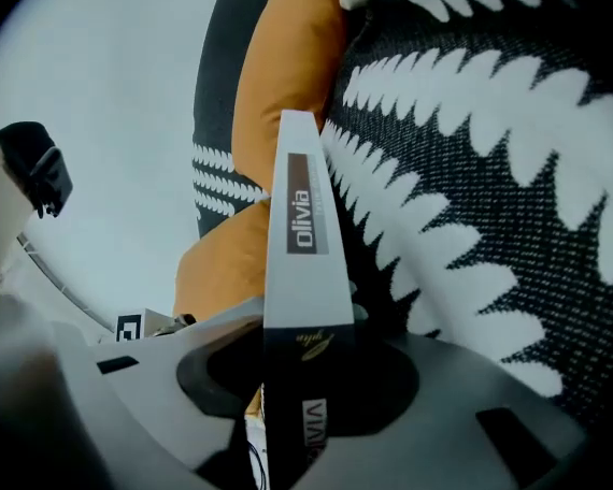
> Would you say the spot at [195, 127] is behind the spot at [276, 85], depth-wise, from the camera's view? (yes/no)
yes
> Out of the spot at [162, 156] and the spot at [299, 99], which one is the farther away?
the spot at [162, 156]
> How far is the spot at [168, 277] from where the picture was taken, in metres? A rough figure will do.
approx. 0.79 metres
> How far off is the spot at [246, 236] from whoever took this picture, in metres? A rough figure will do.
approx. 0.34 metres
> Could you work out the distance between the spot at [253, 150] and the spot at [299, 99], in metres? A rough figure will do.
approx. 0.10 metres
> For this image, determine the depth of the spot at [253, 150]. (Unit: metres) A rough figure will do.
approx. 0.21 metres
